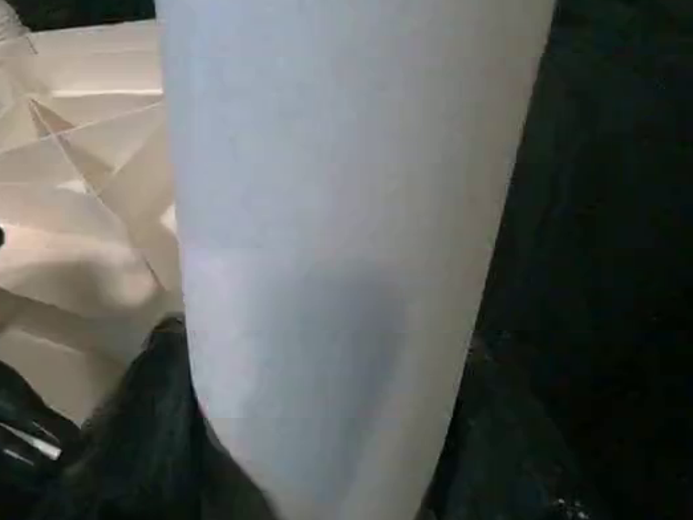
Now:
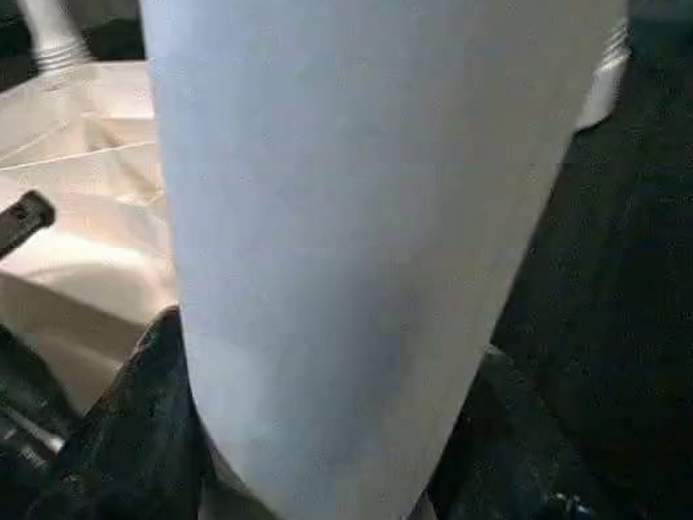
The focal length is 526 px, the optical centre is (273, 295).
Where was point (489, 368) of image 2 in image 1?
on the gripper
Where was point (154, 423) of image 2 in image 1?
on the gripper
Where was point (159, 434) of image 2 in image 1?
on the gripper
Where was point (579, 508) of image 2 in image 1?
on the gripper
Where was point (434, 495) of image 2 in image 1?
on the gripper
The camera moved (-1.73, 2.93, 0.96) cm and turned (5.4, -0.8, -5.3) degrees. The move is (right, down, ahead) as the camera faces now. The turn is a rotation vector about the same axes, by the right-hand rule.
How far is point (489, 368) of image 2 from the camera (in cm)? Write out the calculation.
Match in image 1: it moves with the camera, so can't triangulate
Estimated depth ≈ 7.4 cm
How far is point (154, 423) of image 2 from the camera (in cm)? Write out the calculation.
Match in image 1: it moves with the camera, so can't triangulate
Estimated depth ≈ 6.5 cm
